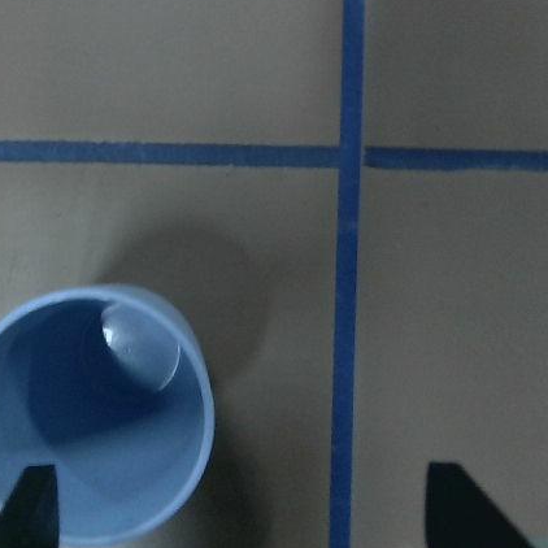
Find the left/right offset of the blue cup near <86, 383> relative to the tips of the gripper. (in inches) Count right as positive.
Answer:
-2.5
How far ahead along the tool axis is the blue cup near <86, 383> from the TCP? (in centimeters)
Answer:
11.2
